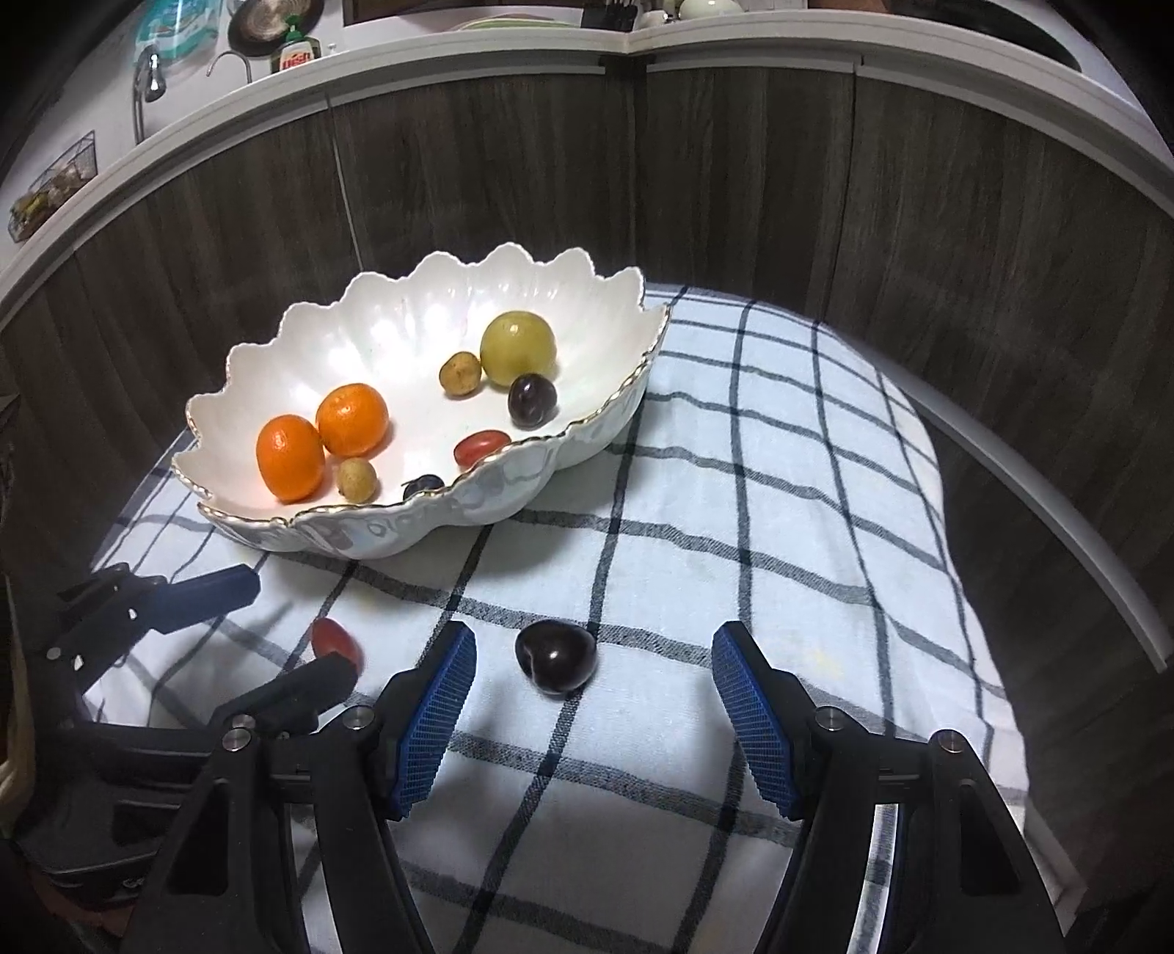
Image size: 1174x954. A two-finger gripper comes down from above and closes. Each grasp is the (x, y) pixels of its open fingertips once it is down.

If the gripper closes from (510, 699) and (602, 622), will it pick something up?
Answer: Yes

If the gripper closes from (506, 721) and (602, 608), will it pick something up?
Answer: Yes

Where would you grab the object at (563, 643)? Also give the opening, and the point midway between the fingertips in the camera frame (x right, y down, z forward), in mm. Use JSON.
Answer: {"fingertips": [[492, 682], [624, 638]], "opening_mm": 49, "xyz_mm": [-12, 54, 152]}

